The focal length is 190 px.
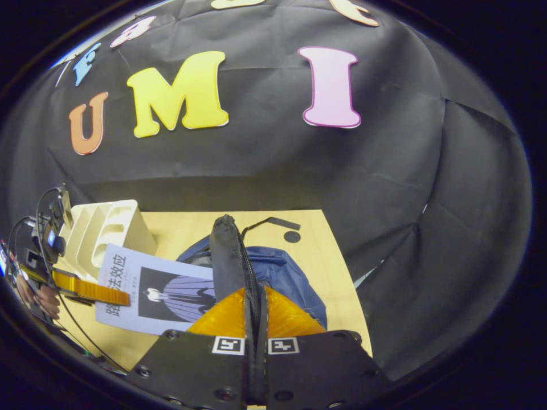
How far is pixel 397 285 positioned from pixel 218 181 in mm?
916

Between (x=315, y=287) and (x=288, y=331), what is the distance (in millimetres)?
432

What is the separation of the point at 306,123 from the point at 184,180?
18.08 inches

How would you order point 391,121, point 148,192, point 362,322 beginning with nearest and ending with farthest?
point 362,322
point 391,121
point 148,192

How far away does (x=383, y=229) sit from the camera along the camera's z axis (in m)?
0.716

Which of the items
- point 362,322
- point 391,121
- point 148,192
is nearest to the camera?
point 362,322

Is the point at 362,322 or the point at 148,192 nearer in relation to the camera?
the point at 362,322

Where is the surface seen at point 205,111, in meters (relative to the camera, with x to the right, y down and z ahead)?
(-0.192, -0.328, 0.478)

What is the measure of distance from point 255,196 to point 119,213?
0.470m

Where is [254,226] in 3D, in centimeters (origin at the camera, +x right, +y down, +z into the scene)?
(-6.5, 8.5, 66.0)

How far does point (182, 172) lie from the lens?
1.950 feet

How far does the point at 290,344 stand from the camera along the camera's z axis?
59 mm

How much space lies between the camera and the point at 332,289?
0.446m

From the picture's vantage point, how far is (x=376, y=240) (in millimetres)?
750

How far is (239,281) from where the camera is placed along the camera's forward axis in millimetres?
142

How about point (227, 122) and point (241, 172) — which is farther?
point (241, 172)

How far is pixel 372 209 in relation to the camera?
2.216ft

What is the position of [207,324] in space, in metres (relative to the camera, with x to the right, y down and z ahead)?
(-0.034, 0.071, 0.076)

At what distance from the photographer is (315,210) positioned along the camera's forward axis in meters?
0.752

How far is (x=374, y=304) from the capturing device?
0.722 metres

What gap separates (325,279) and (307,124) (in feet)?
1.665

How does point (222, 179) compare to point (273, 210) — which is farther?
point (273, 210)

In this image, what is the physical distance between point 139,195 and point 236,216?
43.8 centimetres
